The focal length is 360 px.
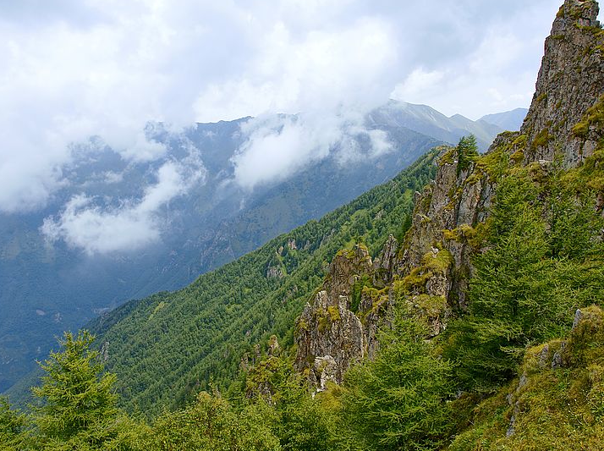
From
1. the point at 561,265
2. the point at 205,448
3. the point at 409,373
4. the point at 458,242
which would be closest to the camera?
the point at 205,448

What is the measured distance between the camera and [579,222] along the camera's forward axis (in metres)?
34.6

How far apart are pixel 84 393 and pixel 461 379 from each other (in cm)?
2512

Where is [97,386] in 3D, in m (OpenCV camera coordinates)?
(-14.28, 11.24, 24.34)

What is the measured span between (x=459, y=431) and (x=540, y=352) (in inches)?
273

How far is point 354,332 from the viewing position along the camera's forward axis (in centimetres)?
7147

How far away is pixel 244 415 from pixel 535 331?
1787cm

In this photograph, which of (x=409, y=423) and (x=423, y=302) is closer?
(x=409, y=423)

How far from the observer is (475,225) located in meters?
57.1

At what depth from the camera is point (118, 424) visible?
24100 millimetres

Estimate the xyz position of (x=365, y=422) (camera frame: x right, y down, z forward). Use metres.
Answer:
(3.73, 11.78, 21.36)

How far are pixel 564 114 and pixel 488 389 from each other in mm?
62693

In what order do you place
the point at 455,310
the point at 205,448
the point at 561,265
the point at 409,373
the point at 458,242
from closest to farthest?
1. the point at 205,448
2. the point at 409,373
3. the point at 561,265
4. the point at 455,310
5. the point at 458,242

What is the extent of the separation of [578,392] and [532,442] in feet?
10.5

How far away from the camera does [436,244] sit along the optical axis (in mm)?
63556

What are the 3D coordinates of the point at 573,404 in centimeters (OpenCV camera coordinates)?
(1082, 718, 1469)

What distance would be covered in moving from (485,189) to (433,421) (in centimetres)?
5021

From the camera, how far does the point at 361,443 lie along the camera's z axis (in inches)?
811

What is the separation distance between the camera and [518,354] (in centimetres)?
2087

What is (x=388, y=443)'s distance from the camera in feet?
66.8

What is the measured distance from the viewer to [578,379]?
1548 cm

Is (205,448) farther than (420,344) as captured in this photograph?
No

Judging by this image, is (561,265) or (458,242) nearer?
(561,265)
